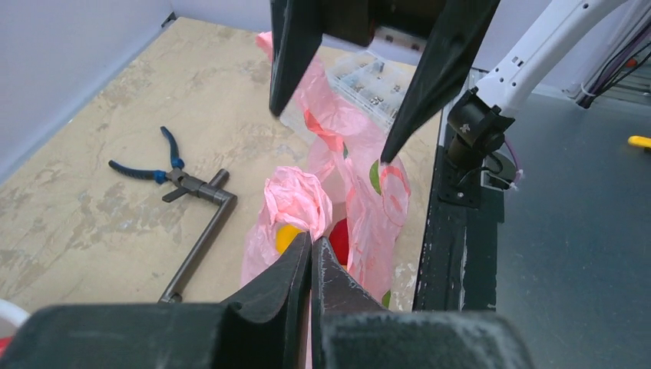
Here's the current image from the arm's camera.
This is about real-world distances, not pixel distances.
The vector from point 586,38 to point 470,152 has a length of 39 centimetres.
Of point 434,47 and point 40,121, the more remote from the camera is point 40,121.
Between point 90,91 and point 342,31, the distance is 69 centimetres.
From the lens, point 342,31 is about 24 centimetres away.
Comparing how far point 470,152 and point 586,38 are from the camera, the nearer is point 470,152.
The 3D distance between point 404,25 and point 40,121 comes to 72 centimetres.
